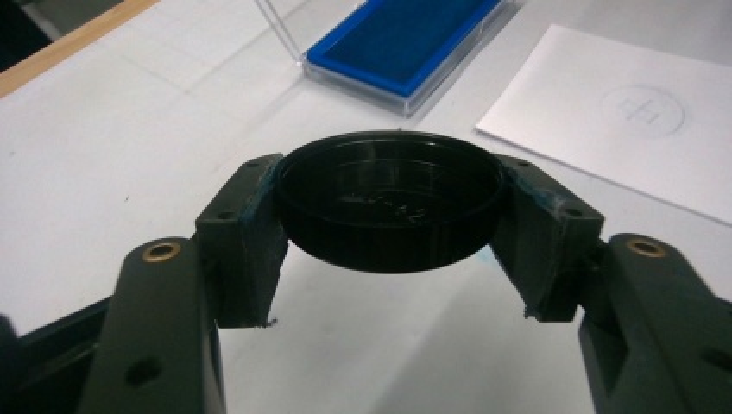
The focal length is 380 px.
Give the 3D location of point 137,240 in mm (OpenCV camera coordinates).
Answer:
(-125, 18, 204)

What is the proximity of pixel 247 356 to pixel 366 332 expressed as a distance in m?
0.052

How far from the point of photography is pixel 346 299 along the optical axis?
0.548 ft

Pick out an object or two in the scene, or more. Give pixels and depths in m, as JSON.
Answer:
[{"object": "black cap", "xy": [392, 202], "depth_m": 0.097}]

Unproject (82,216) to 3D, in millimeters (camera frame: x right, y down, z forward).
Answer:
(-169, 5, 221)

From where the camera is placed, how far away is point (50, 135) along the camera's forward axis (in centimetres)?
27.2

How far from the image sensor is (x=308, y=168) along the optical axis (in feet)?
0.303

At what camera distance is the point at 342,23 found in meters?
0.260

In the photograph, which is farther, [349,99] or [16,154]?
[16,154]

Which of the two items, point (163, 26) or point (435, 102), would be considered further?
point (163, 26)

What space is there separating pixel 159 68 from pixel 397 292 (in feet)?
0.884

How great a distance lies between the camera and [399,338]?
0.154 m

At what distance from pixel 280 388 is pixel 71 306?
0.401 feet

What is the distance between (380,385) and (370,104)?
16.2cm

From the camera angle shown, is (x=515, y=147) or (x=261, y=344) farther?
(x=515, y=147)

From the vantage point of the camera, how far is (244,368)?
6.17 inches

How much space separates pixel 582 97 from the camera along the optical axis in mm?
211

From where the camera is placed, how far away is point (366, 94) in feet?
0.766
